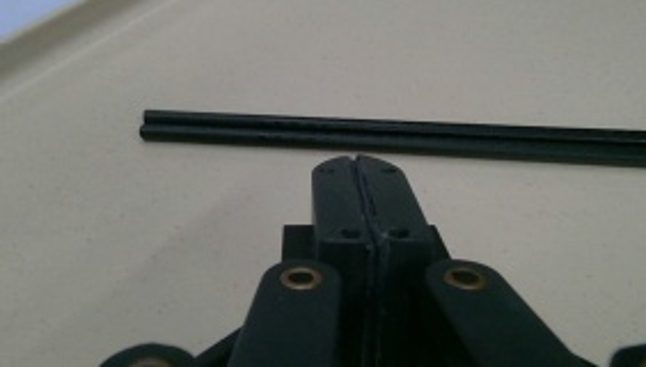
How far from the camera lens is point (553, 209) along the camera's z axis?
14.9 cm

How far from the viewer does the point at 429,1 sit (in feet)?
0.62

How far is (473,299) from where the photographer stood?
6.6 cm

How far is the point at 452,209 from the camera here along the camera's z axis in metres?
0.14

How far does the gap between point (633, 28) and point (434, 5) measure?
3.02 inches

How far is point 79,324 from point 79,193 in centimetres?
3.7

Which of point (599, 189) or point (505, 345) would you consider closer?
point (505, 345)

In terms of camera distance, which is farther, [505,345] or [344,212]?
[344,212]

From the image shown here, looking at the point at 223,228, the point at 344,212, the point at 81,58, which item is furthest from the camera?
the point at 81,58

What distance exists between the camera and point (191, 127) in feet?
0.48

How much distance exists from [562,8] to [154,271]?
177mm

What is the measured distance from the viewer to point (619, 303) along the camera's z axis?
136mm

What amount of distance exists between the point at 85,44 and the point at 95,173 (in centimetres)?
5.1

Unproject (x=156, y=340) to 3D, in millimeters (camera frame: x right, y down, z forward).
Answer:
(-40, 38, 119)

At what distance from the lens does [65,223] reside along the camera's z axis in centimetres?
13.2

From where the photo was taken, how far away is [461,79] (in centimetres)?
17.1

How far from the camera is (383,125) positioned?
0.15 m

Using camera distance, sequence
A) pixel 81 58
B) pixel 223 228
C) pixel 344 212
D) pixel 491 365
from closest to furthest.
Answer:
pixel 491 365 < pixel 344 212 < pixel 223 228 < pixel 81 58

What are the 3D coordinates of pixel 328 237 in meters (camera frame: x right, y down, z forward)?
(0.001, 0.008, 0.075)

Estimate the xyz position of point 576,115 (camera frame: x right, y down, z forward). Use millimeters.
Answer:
(84, -23, 167)

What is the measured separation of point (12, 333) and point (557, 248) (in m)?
0.14

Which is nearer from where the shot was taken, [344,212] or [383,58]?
[344,212]

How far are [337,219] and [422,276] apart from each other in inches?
0.62
